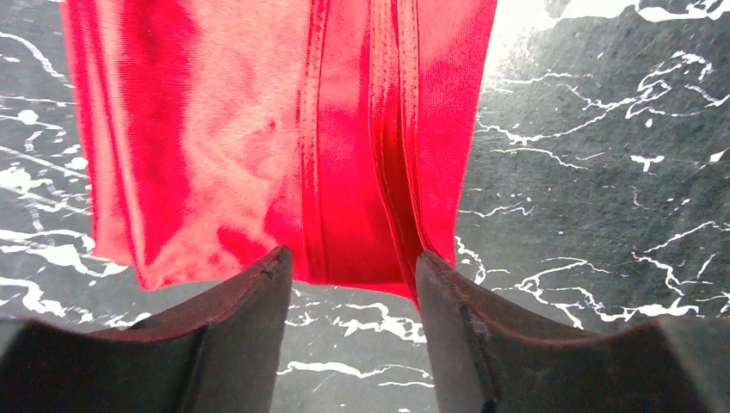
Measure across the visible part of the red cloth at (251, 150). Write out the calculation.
Actual size ≈ 19.6 cm
Edges: (84, 150), (468, 150)
Size in the image = 468 - 84 = 384 px
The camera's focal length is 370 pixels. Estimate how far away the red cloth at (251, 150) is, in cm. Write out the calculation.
Distance = focal length * actual size / size in the image = 370 * 19.6 / 384 = 18.9 cm
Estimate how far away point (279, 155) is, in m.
0.19
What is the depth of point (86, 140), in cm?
18.7
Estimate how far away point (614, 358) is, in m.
0.04
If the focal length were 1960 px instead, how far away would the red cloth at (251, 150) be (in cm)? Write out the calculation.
Distance = focal length * actual size / size in the image = 1960 * 19.6 / 384 = 100.0 cm
